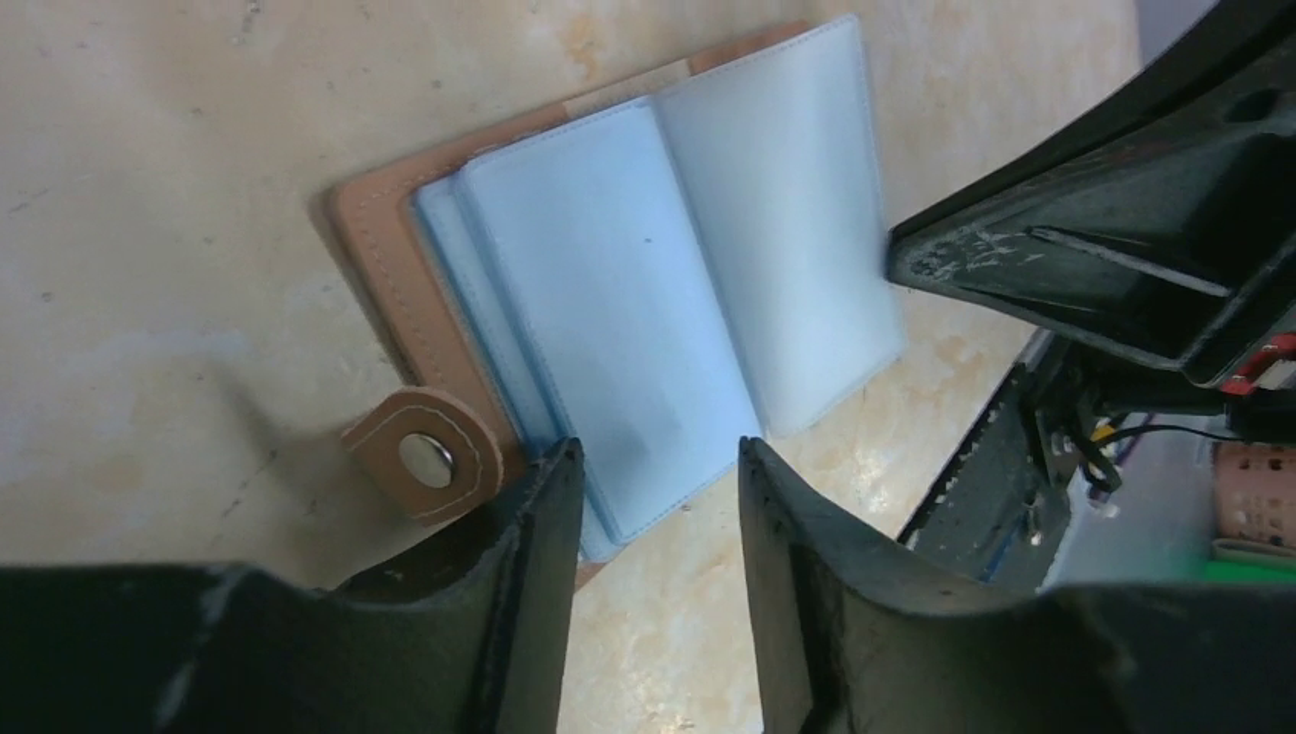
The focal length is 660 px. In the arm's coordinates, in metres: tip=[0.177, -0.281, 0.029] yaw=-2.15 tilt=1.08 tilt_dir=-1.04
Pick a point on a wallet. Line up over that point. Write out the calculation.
Wallet: at (641, 248)
Spot straight below the gripper: (632, 449)
Error right in the image ≈ -0.002 m
Error up in the image ≈ 0.047 m
Image right, in the arm's axes = (cos(yaw), sin(yaw)) = (cos(-2.15), sin(-2.15)) = (-0.547, -0.837)
Image up, in the arm's axes = (-sin(yaw), cos(yaw)) = (0.837, -0.547)
Move = error right * image right + error up * image up = -0.002 * (-0.547, -0.837) + 0.047 * (0.837, -0.547) = (0.040, -0.024) m
New position = tip + move = (0.177, -0.281) + (0.040, -0.024) = (0.217, -0.305) m
Distance to move = sqrt(0.040^2 + (-0.024)^2) = 0.047 m
Lined up before the move (within 0.02 m)? 0.047 >= 0.02, so no
